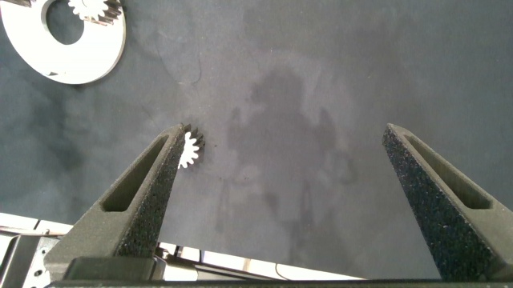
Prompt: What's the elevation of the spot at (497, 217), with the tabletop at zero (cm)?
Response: Relative to the tabletop, the height of the spot at (497, 217) is 24.9 cm.

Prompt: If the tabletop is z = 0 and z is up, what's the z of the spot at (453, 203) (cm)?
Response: The spot at (453, 203) is 24.4 cm above the tabletop.

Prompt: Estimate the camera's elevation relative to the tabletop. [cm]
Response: The lens's height over the tabletop is 31.8 cm.

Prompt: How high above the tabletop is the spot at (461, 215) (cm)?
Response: Relative to the tabletop, the height of the spot at (461, 215) is 24.8 cm.

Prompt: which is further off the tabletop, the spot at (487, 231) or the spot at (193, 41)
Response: Of the spot at (487, 231) and the spot at (193, 41), the spot at (487, 231) is higher.

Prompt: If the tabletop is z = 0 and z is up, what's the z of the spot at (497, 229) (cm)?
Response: Relative to the tabletop, the height of the spot at (497, 229) is 25.3 cm.

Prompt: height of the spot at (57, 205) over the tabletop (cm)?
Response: The spot at (57, 205) is 0.0 cm above the tabletop.

